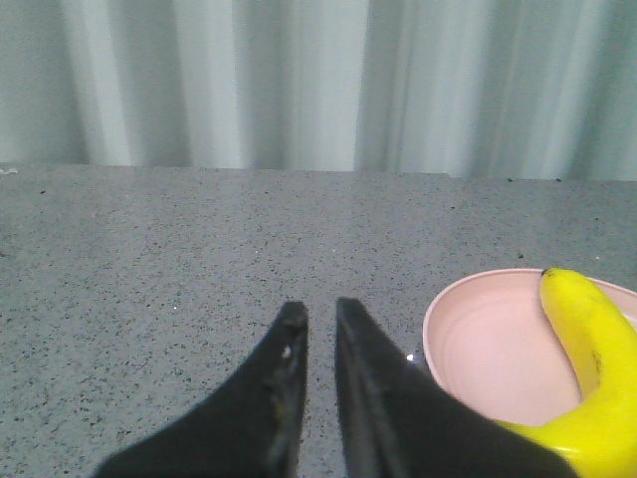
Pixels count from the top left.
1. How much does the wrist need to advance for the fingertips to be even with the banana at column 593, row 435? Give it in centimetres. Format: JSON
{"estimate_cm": 8.7}
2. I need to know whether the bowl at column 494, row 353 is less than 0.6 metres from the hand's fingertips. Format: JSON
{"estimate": true}
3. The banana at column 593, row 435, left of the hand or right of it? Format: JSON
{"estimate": "right"}
